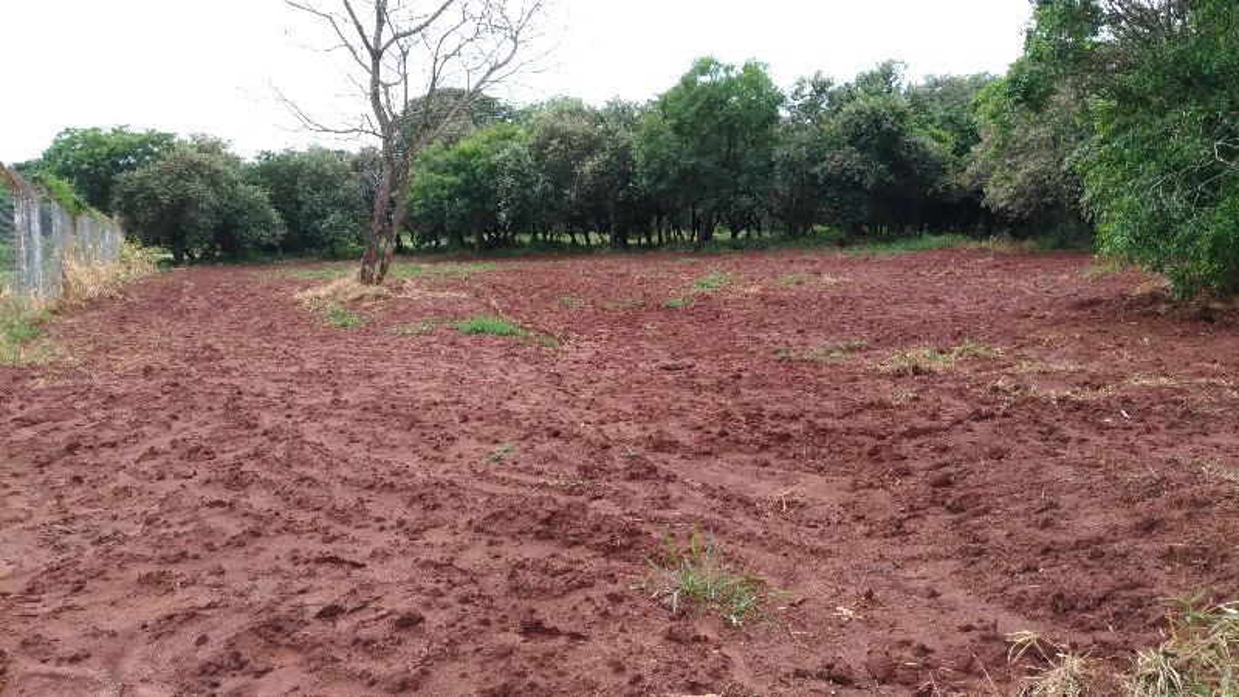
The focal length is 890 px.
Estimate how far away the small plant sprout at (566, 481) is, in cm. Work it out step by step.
Opposite edges: (538, 480), (588, 486)
Physical size ≈ 29.2 cm
Size in pixels = √((588 − 538)² + (486 − 480)²) = 50 px
Distance from the camera = focal length × physical size / size in pixels = 890 × 29.2 / 50 = 519.8 cm
